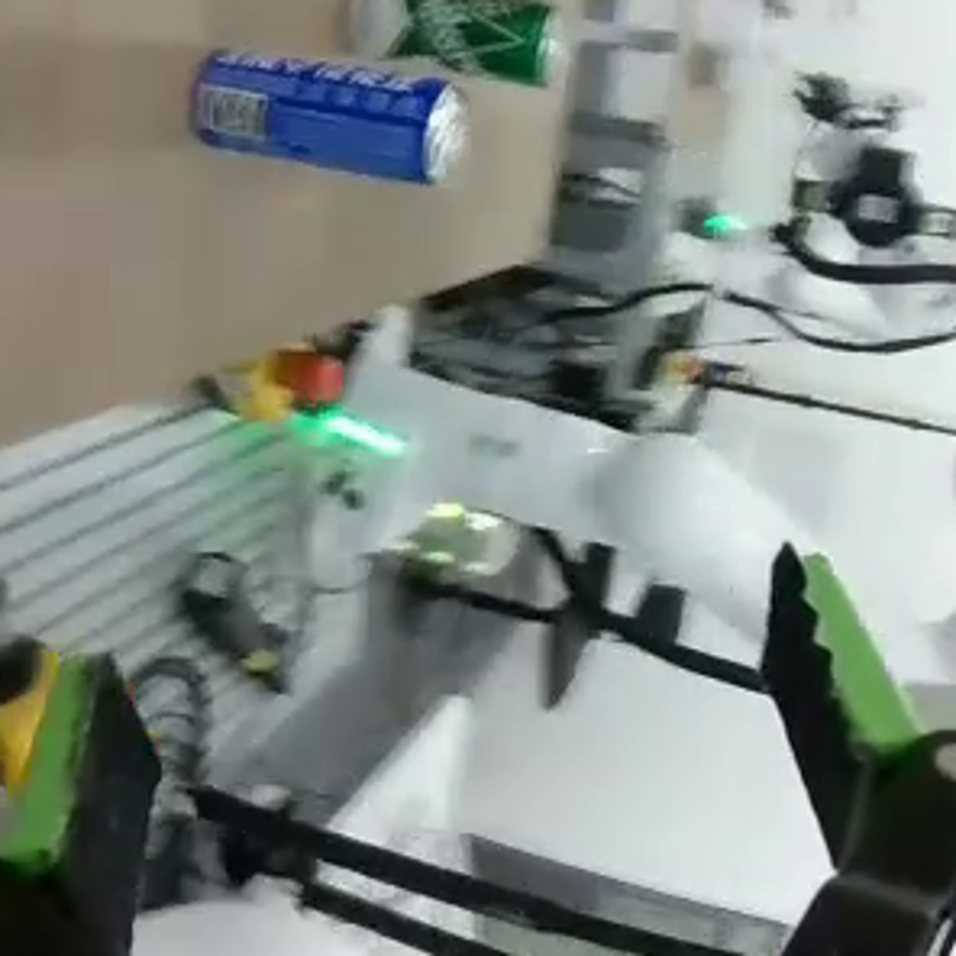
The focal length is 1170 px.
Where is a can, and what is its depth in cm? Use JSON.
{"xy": [356, 121], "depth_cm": 54.2}
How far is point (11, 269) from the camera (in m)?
0.48
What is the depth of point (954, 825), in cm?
8.9
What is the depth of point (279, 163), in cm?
67.3
